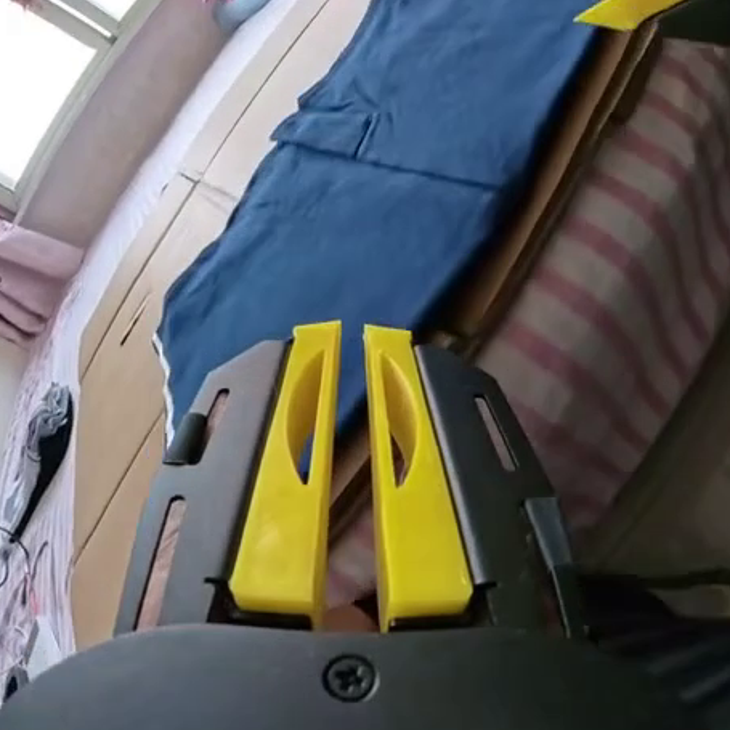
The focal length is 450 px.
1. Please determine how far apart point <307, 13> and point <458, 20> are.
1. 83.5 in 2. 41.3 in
2
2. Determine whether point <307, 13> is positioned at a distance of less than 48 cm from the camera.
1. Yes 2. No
2
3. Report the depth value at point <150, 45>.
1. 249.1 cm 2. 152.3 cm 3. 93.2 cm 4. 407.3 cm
1
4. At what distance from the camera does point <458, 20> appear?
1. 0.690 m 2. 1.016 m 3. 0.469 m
3
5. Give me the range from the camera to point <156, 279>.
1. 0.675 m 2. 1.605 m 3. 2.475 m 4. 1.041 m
4
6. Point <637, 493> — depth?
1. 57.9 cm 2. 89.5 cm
2
